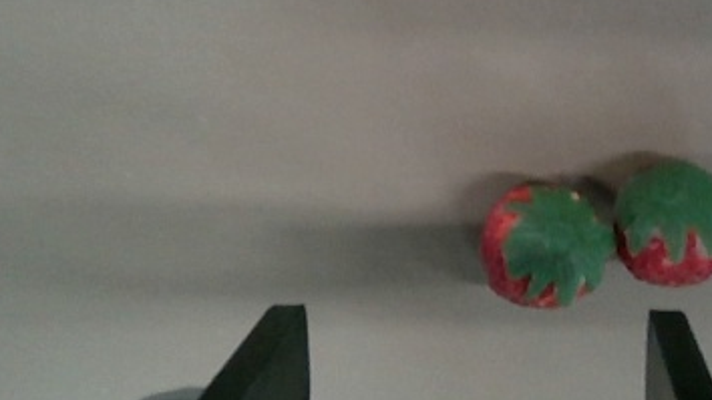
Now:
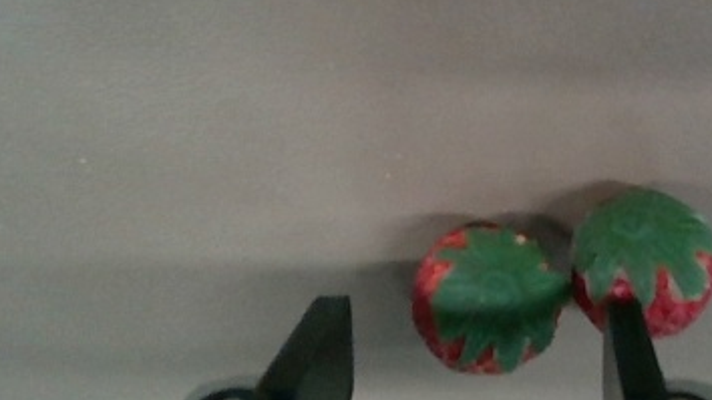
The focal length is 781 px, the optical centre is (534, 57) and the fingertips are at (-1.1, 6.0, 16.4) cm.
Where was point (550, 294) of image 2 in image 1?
[600, 243]
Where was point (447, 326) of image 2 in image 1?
[514, 266]
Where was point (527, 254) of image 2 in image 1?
[582, 209]
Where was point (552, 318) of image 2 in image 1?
[601, 263]
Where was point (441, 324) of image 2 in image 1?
[509, 265]
